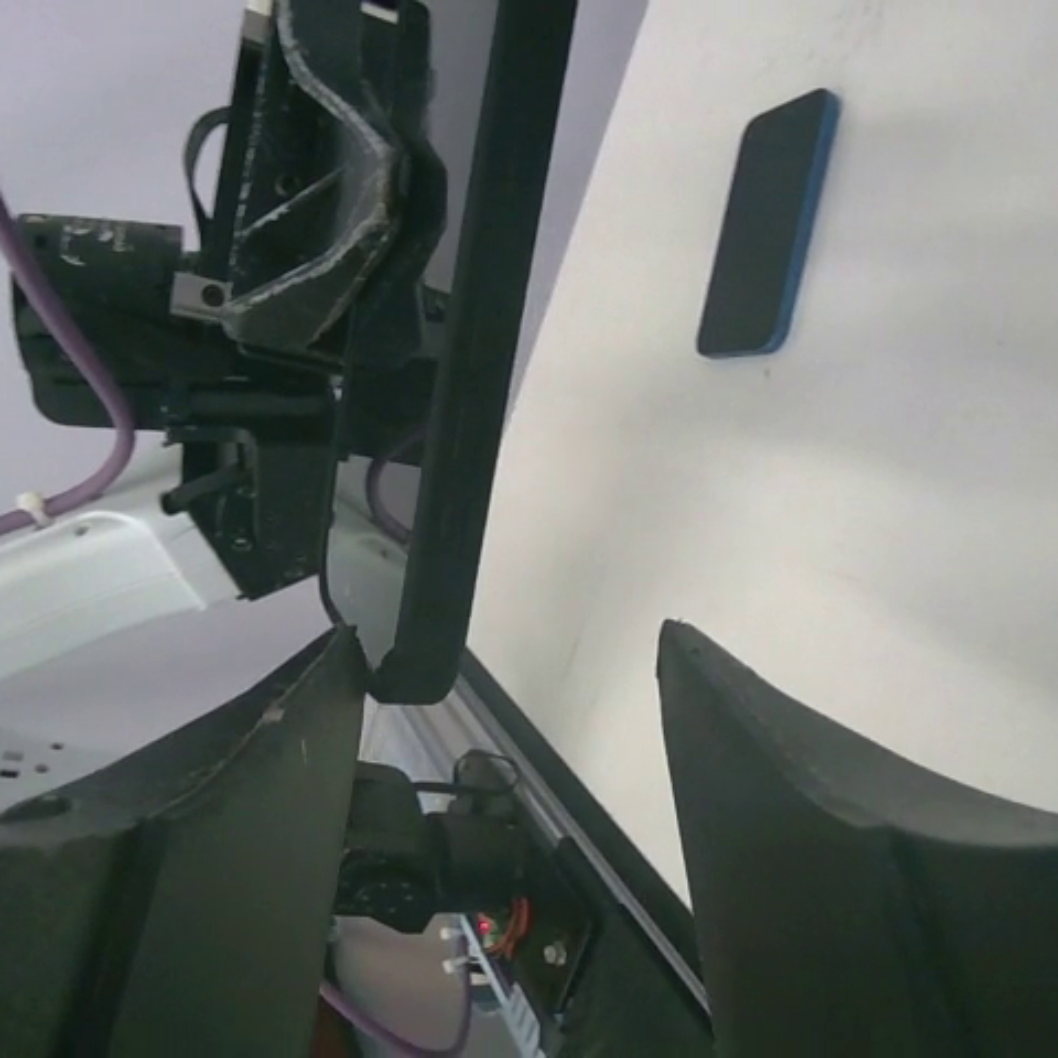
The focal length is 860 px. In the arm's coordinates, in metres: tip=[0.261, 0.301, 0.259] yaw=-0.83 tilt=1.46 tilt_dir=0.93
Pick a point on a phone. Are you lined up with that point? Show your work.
Phone: pixel (770, 225)
Spot straight below the gripper: (512, 641)
Error right in the picture: about -0.105 m (measured parallel to the ground, though from here the point appears right of the landing spot)
Error up in the picture: about 0.319 m
Picture right, in the arm's axes = (cos(yaw), sin(yaw)) = (cos(-0.83), sin(-0.83)) = (0.675, -0.738)
Picture up, in the arm's axes = (-sin(yaw), cos(yaw)) = (0.738, 0.675)
Move = error right * picture right + error up * picture up = -0.105 * (0.675, -0.738) + 0.319 * (0.738, 0.675) = (0.165, 0.293) m
Goal = tip + move = (0.261, 0.301) + (0.165, 0.293) = (0.426, 0.594) m
Length of the move = sqrt(0.165^2 + 0.293^2) = 0.336 m
Lined up (within 0.02 m)? 0.336 >= 0.02, so no
